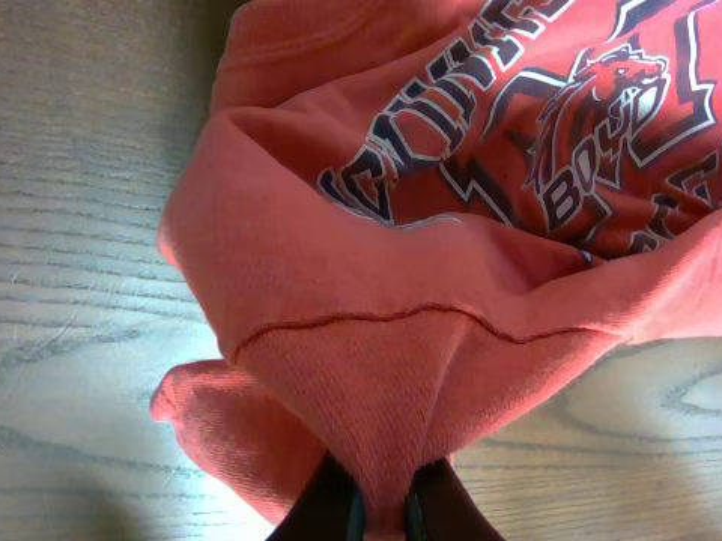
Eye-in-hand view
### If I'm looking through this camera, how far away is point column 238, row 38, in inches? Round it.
around 7 inches

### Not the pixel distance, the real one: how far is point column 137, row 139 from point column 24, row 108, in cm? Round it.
around 4 centimeters

